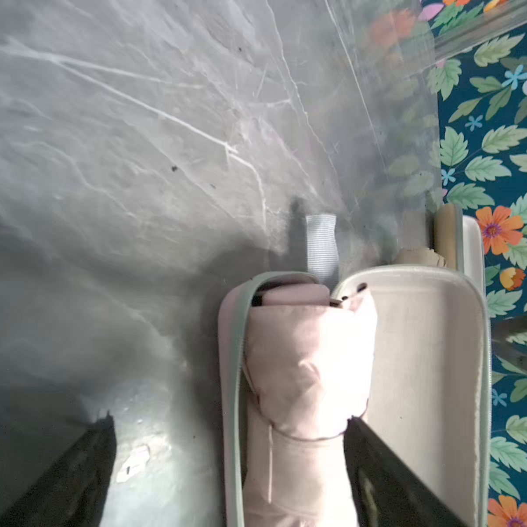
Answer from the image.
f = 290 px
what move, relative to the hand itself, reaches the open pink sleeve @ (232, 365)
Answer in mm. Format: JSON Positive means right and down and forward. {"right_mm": -1, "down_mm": -3, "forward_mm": 25}
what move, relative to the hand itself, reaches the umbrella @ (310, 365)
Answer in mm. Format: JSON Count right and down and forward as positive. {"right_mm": 29, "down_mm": -5, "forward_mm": 23}
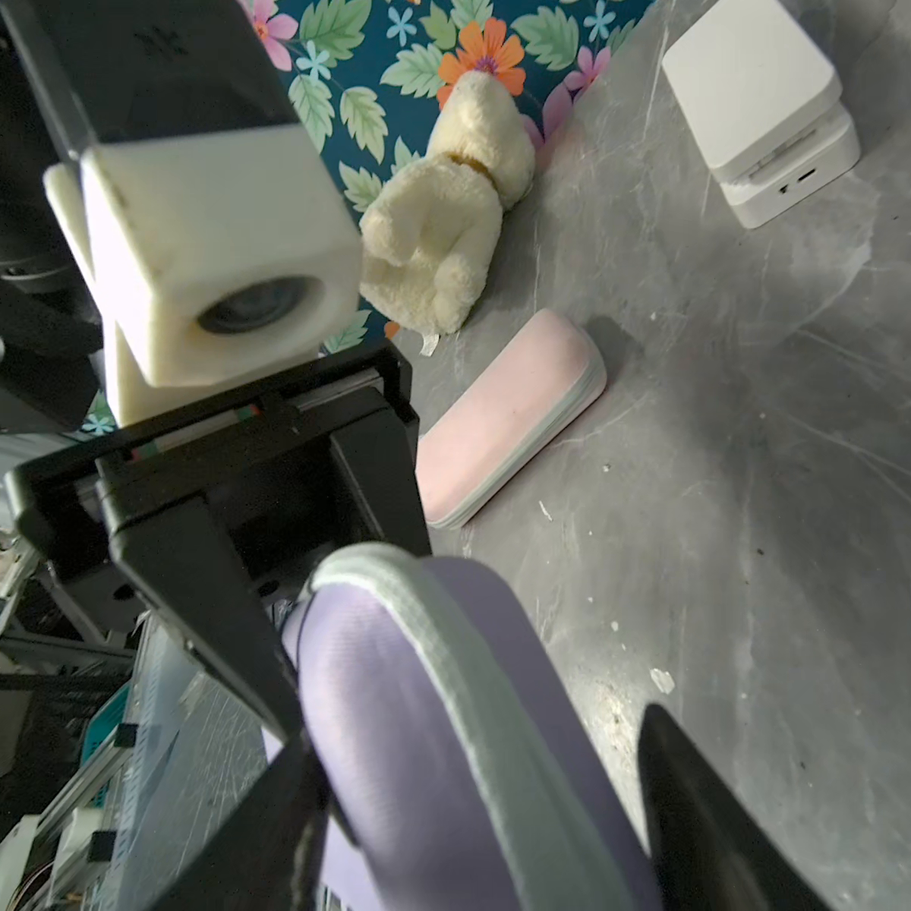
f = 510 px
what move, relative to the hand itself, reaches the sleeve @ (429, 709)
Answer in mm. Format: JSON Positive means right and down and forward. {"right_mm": -6, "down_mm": -26, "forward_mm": -15}
